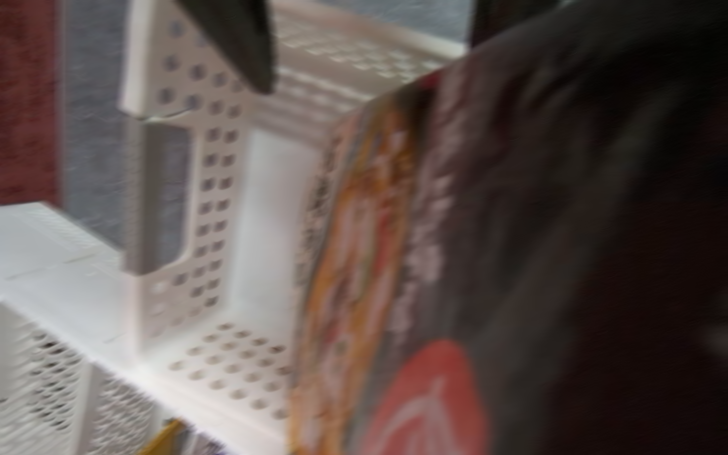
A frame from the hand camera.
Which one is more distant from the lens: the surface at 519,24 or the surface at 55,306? the surface at 55,306
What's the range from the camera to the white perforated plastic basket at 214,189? 8.9 inches
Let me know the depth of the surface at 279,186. 9.6 inches
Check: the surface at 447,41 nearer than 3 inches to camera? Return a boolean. false
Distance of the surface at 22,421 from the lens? 13.0 inches
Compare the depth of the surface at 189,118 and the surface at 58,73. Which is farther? the surface at 58,73
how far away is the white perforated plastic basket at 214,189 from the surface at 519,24 8.1 inches
